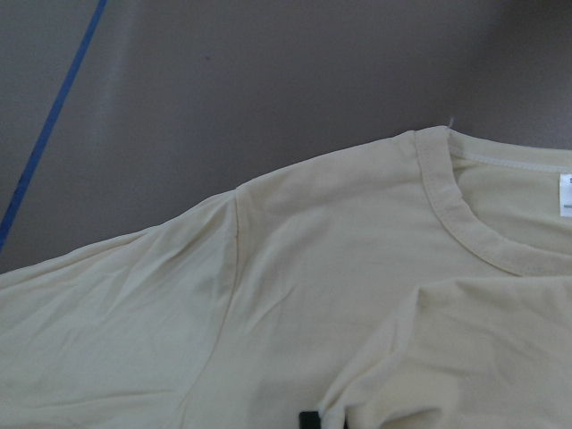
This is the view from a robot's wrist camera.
<question>how far is point [289, 401] from point [429, 382] in real life
Answer in cm. Reply in plain English.</question>
<answer>I get 7.5 centimeters.</answer>
<question>How far is point [109, 264] away from point [528, 238], in cm? Reply in plain English.</question>
<answer>That's roughly 25.8 centimeters.</answer>
<question>distance from point [464, 257] to point [519, 188], in cm? Reply in plain English.</question>
<answer>5.5 centimeters or so.</answer>
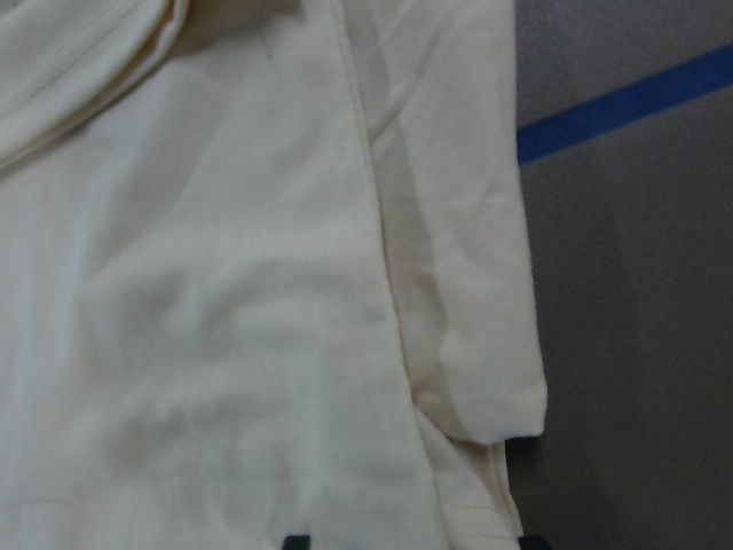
<question>how far is point [386, 370] from point [393, 78] in real life
Answer in cm. Reply in plain English.</question>
<answer>I get 8.4 centimeters.</answer>
<question>How far is point [15, 222] away from point [397, 117], in cm? Reply in plain English.</question>
<answer>That's roughly 14.2 centimeters.</answer>
<question>distance from point [444, 111] to point [333, 521], in cm? Reply in plain English.</question>
<answer>11.9 centimeters or so.</answer>
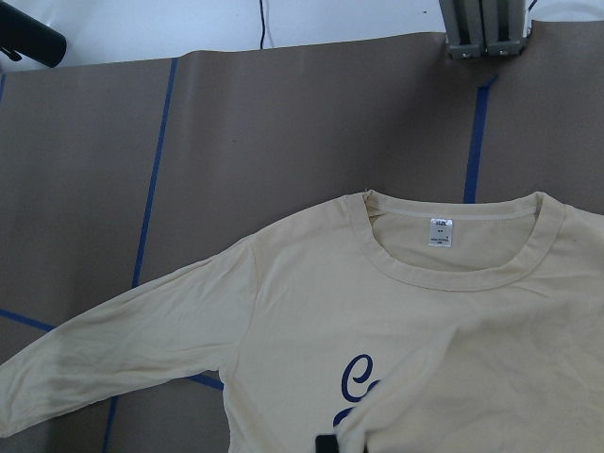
<question>how far is point [163, 325] from point [172, 114] in real life
Answer in cm. Reply in plain English.</question>
<answer>I get 27.6 centimeters.</answer>
<question>How far is point [265, 74] away from point [478, 176], in cm? Reply in plain English.</question>
<answer>That's roughly 27.7 centimeters.</answer>
<question>distance from point [226, 86] to point [521, 205], in cm? Reply in plain English.</question>
<answer>36.9 centimeters or so.</answer>
